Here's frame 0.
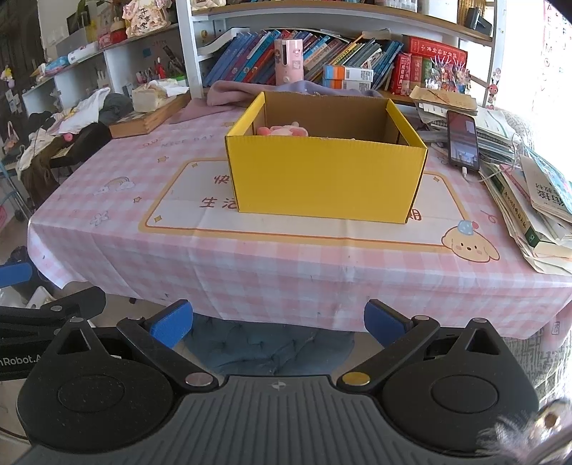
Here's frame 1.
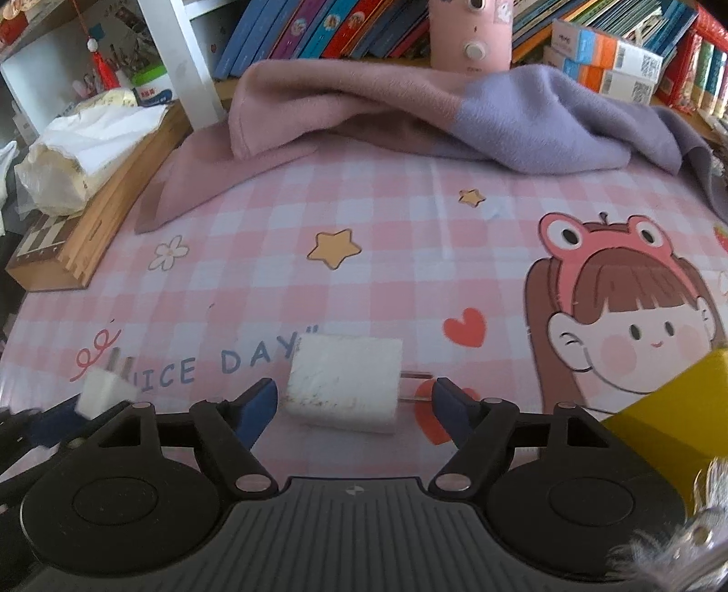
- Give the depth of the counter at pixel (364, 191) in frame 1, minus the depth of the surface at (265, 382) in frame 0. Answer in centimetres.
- 19.5 centimeters
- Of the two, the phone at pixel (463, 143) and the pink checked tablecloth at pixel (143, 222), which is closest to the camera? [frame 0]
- the pink checked tablecloth
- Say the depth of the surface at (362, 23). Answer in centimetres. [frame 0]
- approx. 65.7 centimeters
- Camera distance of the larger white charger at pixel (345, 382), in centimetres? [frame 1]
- approx. 13.2 centimeters
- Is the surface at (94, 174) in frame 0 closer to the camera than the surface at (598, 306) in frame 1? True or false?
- false
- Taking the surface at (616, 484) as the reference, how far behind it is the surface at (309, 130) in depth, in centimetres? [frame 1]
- approx. 20.8 centimeters
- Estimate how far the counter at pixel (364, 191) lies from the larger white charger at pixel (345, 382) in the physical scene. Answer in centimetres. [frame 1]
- approx. 16.6 centimeters
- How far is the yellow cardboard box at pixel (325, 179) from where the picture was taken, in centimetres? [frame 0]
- approx. 31.3 centimeters
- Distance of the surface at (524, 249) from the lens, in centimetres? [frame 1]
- approx. 20.4 centimeters
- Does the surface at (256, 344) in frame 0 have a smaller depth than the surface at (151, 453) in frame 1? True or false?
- false
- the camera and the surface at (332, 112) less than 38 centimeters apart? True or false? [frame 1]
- true
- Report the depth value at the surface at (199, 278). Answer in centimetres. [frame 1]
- approx. 22.7 centimeters
